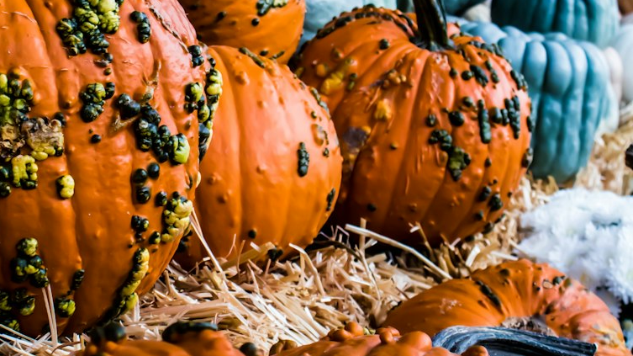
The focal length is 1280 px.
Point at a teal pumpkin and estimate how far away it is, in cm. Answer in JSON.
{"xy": [557, 94], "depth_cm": 183.3}
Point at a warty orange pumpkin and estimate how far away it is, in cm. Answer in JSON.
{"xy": [41, 135], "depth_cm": 89.7}
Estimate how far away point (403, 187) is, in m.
1.316
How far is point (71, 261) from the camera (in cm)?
92.5
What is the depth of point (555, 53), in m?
1.852
